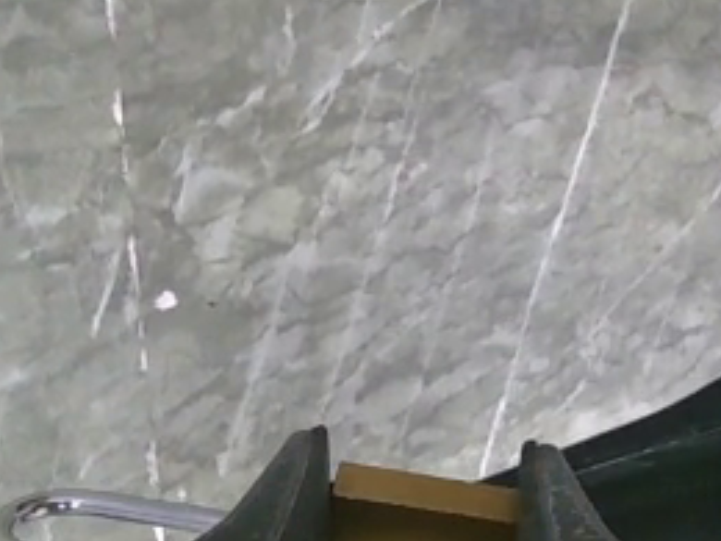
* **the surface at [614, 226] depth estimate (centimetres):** 41.7
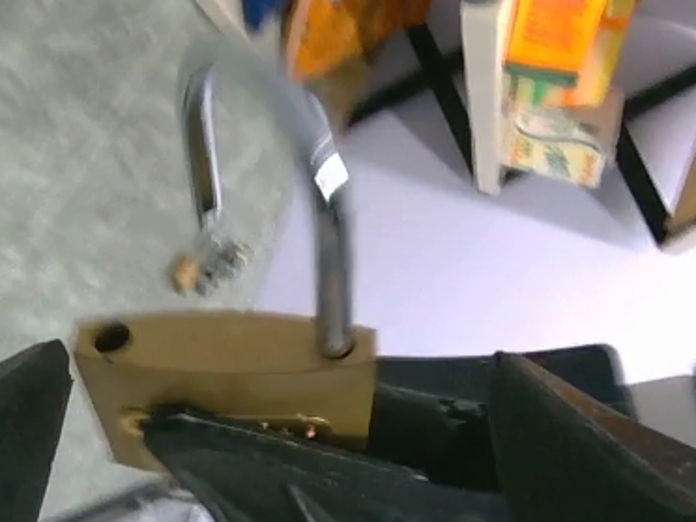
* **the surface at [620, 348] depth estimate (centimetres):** 82.0
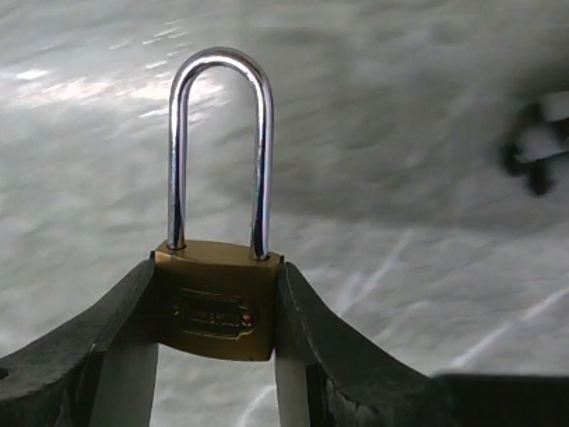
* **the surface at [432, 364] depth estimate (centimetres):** 19.6
